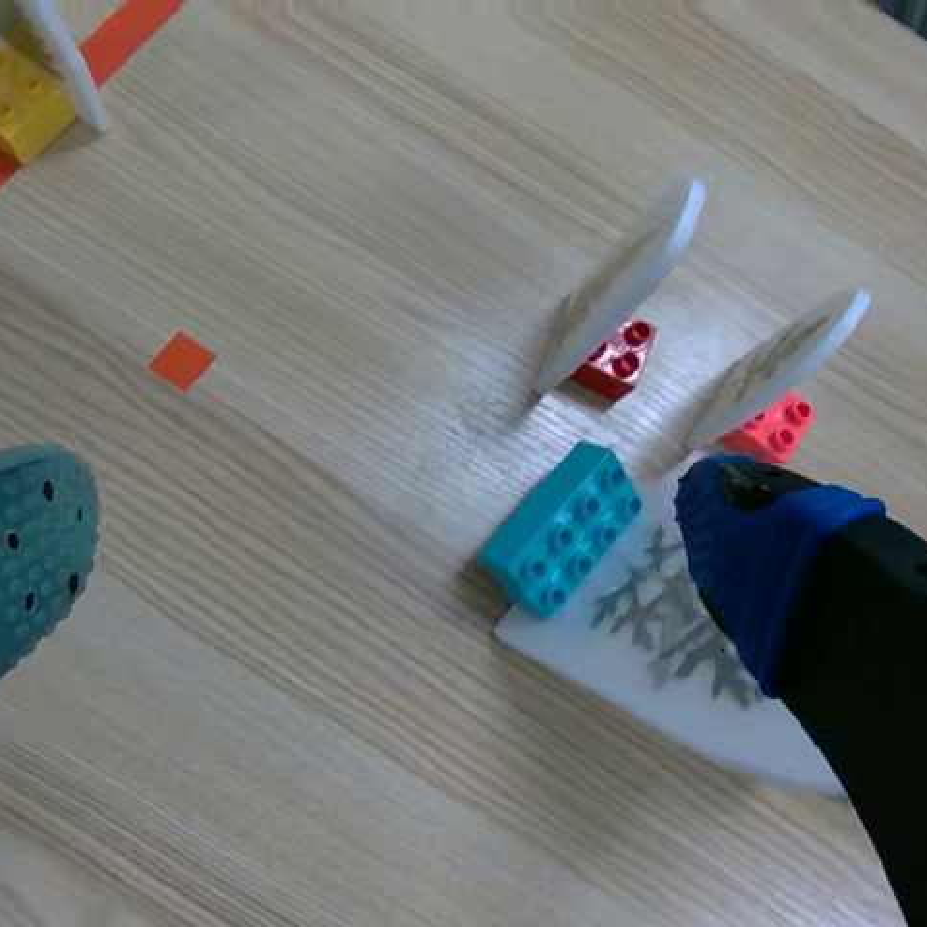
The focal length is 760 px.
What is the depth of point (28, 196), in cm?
31.6
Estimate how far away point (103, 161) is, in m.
0.326
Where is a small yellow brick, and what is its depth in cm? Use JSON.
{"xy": [6, 97], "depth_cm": 30.2}
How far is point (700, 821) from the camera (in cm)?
30.4
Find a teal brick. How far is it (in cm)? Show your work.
Position in the image: (559, 532)
Opposite edges: (527, 496), (599, 558)
Size in pixels = sqrt((599 - 527)^2 + (558 - 496)^2) = 95 px
Physical size ≈ 3.7 cm
Depth = focal length * physical size / size in pixels = 760 * 3.7 / 95 = 29.6 cm
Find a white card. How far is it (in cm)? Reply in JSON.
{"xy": [632, 269], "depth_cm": 26.2}
